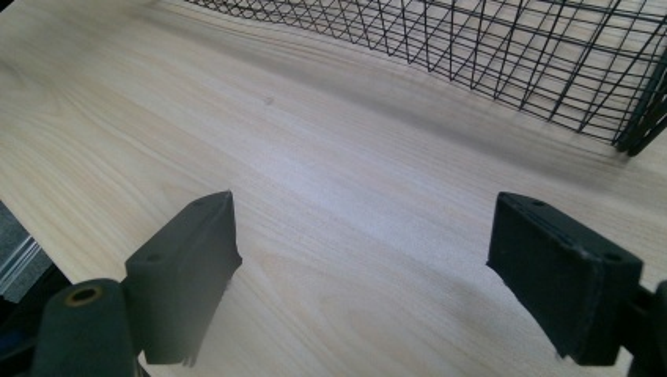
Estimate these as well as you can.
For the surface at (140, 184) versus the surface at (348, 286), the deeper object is the surface at (140, 184).
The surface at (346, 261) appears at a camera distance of 0.155 m.
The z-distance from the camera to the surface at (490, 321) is 0.130 m.
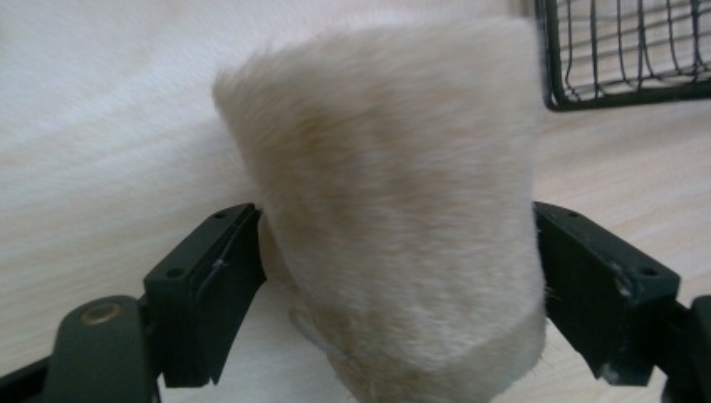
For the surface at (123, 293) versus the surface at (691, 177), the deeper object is the surface at (691, 177).
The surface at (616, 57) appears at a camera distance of 0.136 m.
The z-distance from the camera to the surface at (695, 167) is 0.157 m.
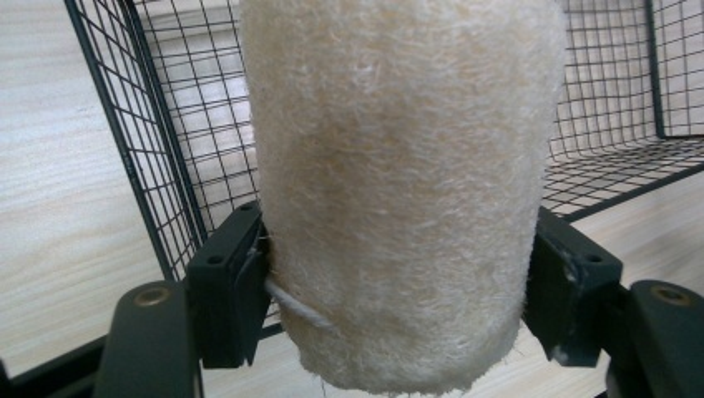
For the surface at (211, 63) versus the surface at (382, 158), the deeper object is the surface at (211, 63).
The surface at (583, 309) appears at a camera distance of 0.068 m.
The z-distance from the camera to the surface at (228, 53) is 0.187 m.
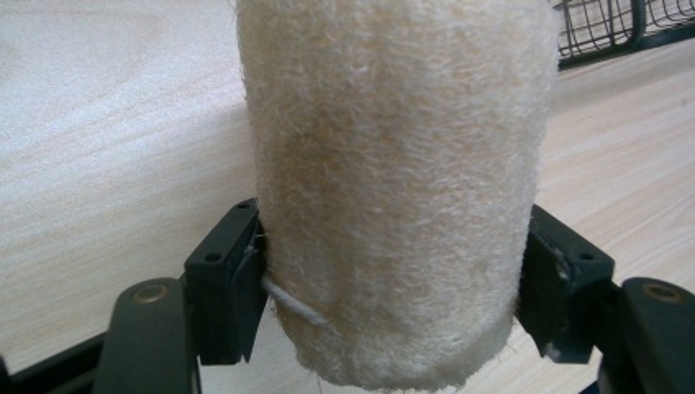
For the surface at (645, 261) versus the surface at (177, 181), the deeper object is the surface at (645, 261).
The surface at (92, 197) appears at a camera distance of 0.119 m.
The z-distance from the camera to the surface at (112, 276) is 0.123 m.
